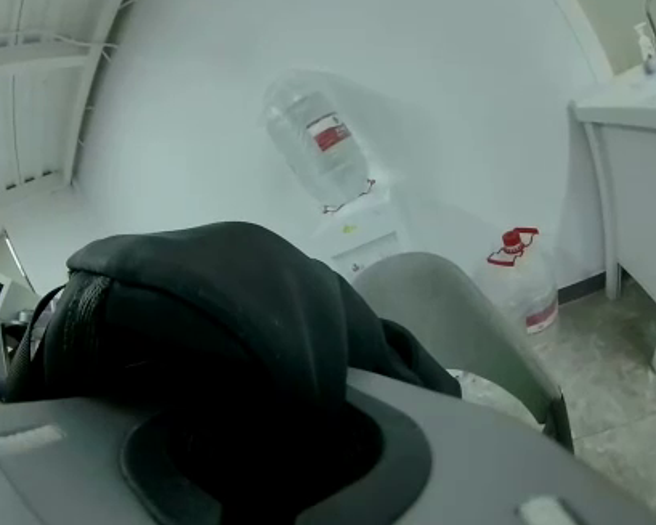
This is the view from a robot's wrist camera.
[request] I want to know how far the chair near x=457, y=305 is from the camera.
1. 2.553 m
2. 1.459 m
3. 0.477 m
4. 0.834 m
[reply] 3
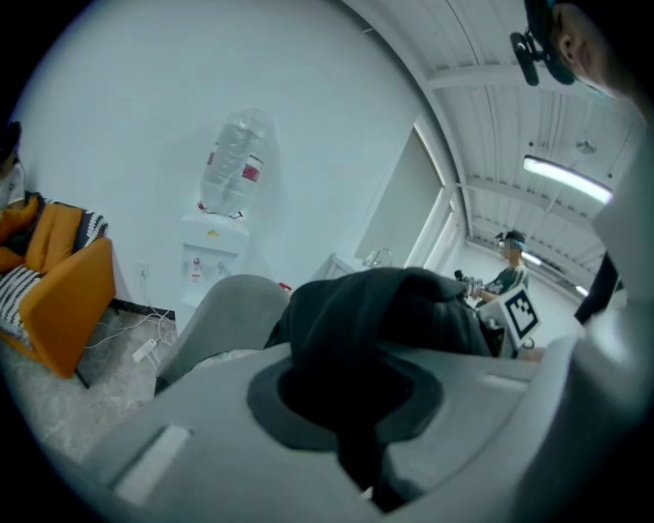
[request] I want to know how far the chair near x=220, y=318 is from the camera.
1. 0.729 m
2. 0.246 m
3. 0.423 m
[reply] 3
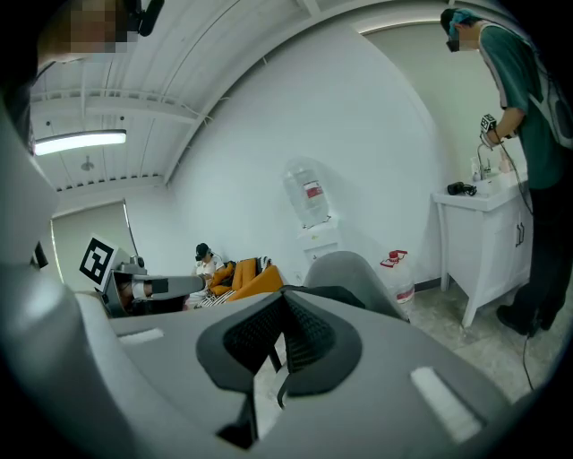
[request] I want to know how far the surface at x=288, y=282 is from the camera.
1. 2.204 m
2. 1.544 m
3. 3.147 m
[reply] 2
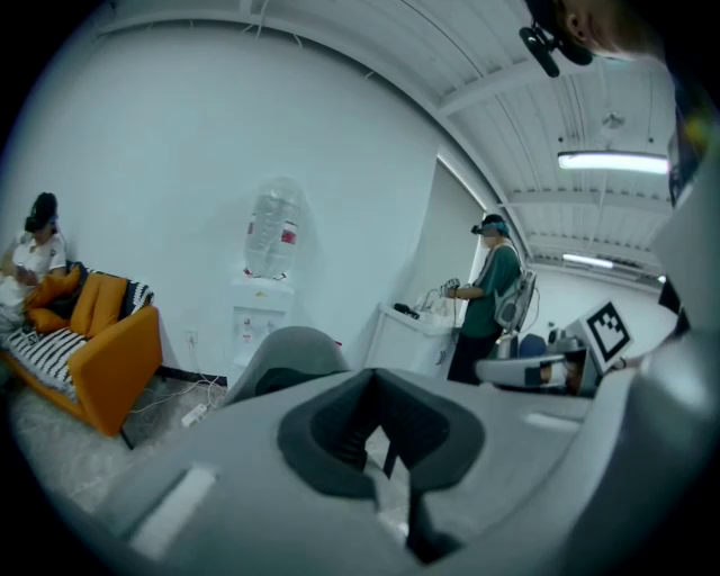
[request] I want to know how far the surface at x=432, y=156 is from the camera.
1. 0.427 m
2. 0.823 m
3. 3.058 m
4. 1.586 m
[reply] 4
